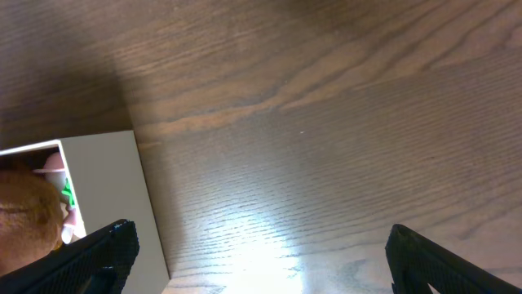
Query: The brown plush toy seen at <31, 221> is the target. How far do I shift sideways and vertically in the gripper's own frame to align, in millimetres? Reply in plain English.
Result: In the gripper's own frame, pointing the fingers straight at the brown plush toy seen at <31, 221> calls for a shift of 228 millimetres left and 107 millimetres down.
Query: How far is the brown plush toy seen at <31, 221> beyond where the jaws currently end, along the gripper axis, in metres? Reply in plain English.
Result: Only counting the approach direction, the brown plush toy seen at <31, 221> is forward of the fingertip plane by 0.133 metres.
